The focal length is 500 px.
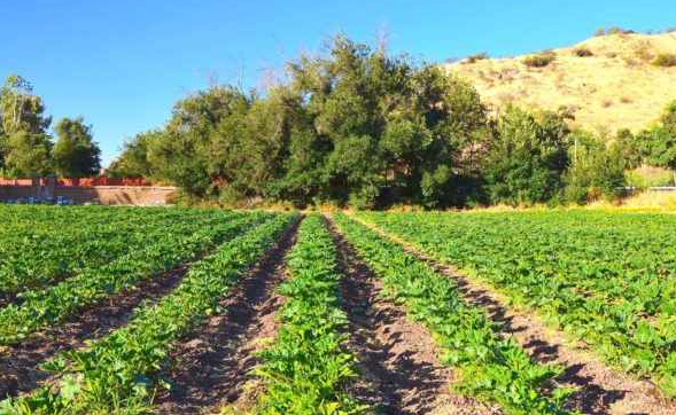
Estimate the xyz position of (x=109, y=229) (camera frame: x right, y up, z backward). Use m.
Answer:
(-9.19, -0.90, -20.01)

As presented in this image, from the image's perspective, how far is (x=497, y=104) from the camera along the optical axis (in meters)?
74.1

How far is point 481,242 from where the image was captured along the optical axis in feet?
49.9

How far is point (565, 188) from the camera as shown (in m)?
38.2

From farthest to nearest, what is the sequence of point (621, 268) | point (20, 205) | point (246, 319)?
1. point (20, 205)
2. point (621, 268)
3. point (246, 319)

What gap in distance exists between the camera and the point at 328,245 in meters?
13.9

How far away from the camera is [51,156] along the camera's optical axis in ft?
200

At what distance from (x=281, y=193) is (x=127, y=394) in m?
36.1

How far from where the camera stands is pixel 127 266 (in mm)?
10247

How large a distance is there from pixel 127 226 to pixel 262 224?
5938mm

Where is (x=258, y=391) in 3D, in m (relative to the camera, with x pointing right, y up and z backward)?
(-0.84, -1.95, -5.37)

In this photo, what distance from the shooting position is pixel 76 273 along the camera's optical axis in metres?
11.6

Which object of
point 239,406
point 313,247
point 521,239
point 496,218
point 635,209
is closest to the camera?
point 239,406

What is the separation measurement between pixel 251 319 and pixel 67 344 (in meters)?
2.84

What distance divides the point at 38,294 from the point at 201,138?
39008 millimetres

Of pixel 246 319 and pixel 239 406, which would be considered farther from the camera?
pixel 246 319

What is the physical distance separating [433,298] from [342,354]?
8.57 ft

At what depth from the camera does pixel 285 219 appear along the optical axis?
2614 cm

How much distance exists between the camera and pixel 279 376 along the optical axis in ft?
16.8

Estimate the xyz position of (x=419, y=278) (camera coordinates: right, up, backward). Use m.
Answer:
(1.47, -1.27, -9.15)

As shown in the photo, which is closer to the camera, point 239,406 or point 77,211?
point 239,406

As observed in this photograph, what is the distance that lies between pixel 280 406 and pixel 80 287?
5618 mm

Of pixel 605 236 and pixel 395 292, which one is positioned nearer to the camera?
pixel 395 292
